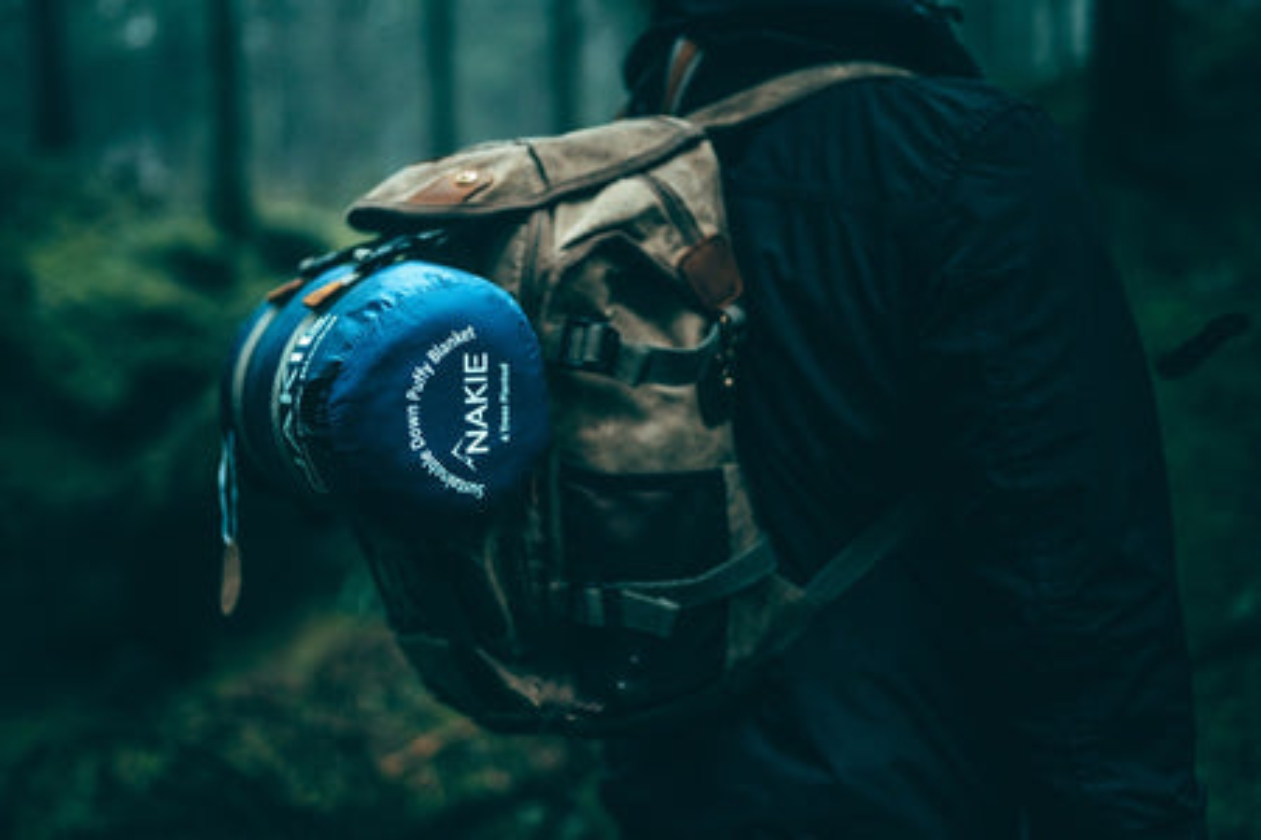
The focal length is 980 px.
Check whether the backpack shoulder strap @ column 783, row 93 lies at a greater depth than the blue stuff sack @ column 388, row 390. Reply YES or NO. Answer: YES.
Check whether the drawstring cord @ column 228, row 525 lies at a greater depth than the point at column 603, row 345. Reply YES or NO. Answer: YES.
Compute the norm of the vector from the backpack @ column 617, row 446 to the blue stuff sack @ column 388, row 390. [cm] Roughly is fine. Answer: I'd say 18 cm.
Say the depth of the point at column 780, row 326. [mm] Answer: The camera is 785 mm from the point at column 780, row 326.
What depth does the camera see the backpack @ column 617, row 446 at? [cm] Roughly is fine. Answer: Its depth is about 75 cm.
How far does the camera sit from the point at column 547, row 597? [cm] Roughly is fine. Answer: Looks like 77 cm.
